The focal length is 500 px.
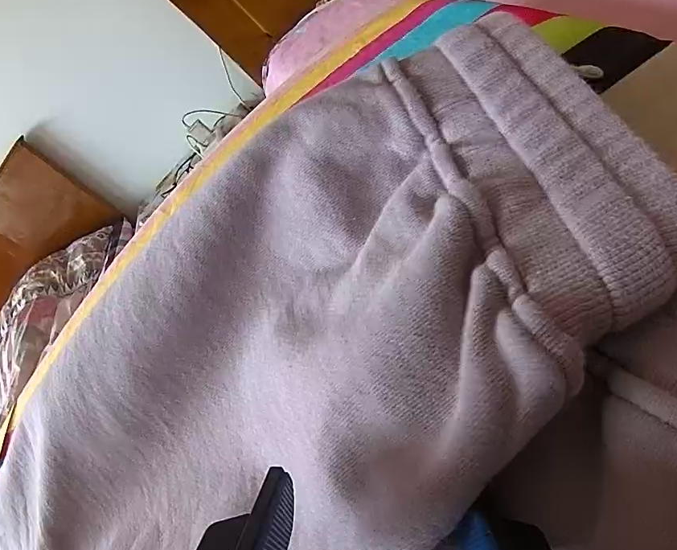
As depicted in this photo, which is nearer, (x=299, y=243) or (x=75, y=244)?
(x=299, y=243)

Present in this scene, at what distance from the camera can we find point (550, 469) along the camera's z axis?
102 millimetres

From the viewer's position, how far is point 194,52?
1.408m

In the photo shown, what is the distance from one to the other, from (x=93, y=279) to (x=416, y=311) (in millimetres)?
1441

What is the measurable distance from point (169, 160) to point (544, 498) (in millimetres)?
1655

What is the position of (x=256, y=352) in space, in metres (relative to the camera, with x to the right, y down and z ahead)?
(-0.029, 0.027, 0.172)

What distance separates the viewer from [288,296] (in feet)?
0.562

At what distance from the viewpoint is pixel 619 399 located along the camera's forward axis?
0.098 metres

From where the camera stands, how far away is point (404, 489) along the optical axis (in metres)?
0.102

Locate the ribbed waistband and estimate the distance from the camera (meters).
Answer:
(572, 174), 0.115 meters

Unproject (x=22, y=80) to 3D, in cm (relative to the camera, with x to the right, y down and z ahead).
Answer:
(-100.3, -66.3, 126.7)

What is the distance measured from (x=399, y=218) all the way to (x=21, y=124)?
1.674 metres

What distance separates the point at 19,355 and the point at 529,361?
4.799ft

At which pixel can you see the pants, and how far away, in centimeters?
(289, 326), 16.4 centimeters

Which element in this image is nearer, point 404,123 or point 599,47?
point 404,123

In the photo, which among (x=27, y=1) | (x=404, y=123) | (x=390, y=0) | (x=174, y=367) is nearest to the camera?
(x=404, y=123)

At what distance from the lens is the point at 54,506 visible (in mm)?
202

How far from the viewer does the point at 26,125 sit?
134.5 cm

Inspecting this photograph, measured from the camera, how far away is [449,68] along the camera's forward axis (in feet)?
0.554
